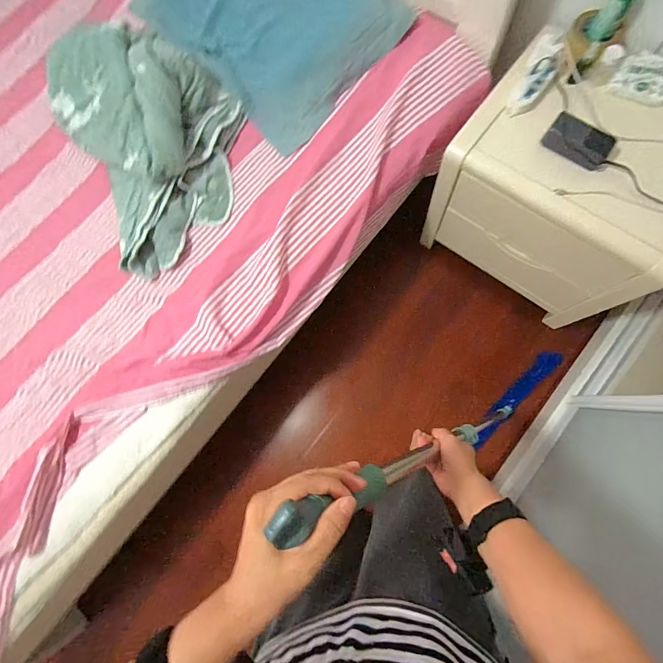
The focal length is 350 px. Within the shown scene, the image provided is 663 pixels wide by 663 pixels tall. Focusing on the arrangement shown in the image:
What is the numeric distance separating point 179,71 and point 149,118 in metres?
0.153

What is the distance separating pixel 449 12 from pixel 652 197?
0.686m

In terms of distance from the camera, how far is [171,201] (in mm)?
831

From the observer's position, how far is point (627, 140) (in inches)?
30.13

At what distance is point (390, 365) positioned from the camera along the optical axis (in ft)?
4.337

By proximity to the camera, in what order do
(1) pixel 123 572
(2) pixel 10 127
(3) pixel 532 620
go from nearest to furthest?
(3) pixel 532 620, (2) pixel 10 127, (1) pixel 123 572

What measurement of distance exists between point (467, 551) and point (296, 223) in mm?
703

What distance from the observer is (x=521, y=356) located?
1.259 meters

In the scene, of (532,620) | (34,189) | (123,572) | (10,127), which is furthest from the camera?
(123,572)

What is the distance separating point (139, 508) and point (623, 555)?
1.057m

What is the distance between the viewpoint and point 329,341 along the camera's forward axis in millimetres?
1273

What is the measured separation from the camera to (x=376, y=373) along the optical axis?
1316 mm

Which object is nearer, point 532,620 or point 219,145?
point 532,620

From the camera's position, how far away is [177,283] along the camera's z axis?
2.791 feet

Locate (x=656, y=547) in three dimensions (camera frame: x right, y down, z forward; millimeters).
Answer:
(521, 346, 567)

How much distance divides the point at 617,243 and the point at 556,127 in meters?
0.294

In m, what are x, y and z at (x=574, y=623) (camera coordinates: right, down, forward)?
(0.199, 0.238, 0.290)

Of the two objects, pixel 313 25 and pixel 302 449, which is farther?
pixel 302 449

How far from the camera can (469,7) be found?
0.891 m

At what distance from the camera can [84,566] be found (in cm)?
87.5

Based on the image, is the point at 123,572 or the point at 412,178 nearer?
the point at 412,178

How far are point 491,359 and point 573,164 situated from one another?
0.691 meters

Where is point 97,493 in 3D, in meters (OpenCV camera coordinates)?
(-0.531, 0.367, 0.810)
